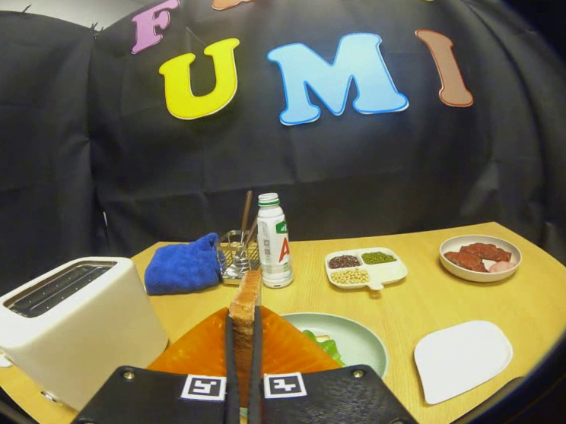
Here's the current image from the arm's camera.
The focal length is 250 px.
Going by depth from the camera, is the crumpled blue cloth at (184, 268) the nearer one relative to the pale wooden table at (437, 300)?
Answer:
no
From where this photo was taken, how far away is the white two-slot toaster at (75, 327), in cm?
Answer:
It's about 13.2 cm away.
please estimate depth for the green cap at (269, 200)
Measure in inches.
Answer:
The camera is 17.6 in from the green cap at (269, 200).
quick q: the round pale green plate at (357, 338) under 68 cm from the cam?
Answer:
yes
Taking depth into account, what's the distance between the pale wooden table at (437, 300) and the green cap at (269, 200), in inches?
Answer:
It's about 14.4 in.
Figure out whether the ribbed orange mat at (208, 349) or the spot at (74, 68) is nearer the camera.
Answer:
It's the ribbed orange mat at (208, 349).
